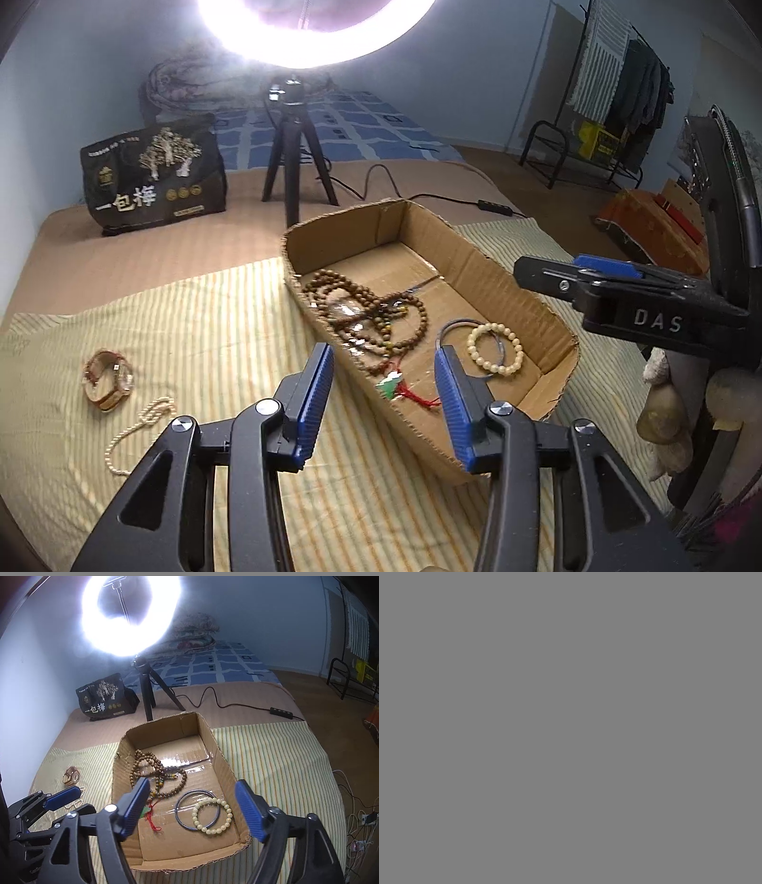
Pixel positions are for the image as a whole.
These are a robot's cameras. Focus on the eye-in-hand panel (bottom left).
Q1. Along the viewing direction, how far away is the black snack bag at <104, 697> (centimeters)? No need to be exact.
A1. approximately 42 centimeters

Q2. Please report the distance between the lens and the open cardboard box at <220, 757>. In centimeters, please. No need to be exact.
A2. approximately 22 centimeters

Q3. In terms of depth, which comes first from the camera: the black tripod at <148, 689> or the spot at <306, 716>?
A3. the black tripod at <148, 689>

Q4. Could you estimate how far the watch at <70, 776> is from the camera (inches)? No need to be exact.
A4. approximately 11 inches

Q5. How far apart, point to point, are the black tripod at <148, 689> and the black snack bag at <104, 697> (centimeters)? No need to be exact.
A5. approximately 21 centimeters

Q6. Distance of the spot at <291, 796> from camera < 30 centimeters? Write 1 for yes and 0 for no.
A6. 1

